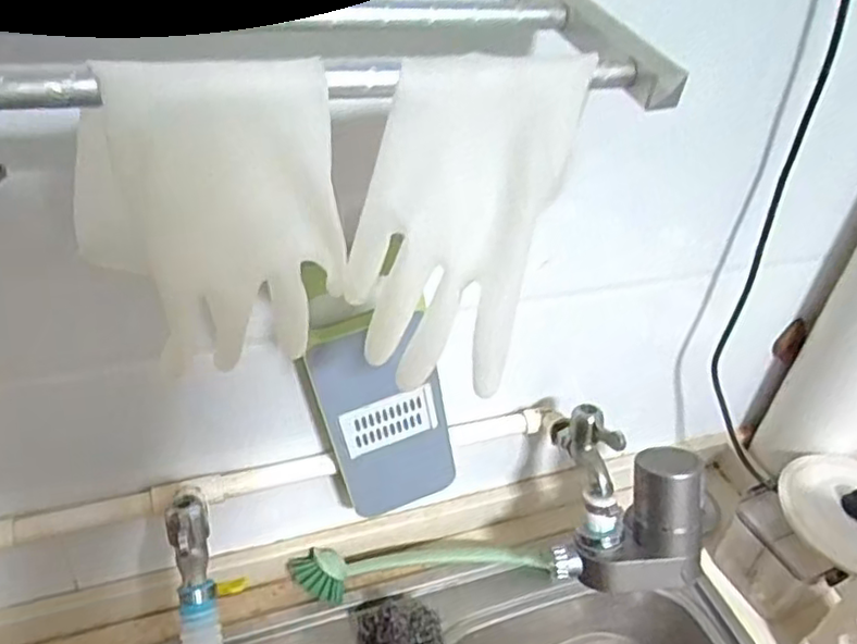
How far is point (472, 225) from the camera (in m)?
0.341
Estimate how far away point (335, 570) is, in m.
0.712
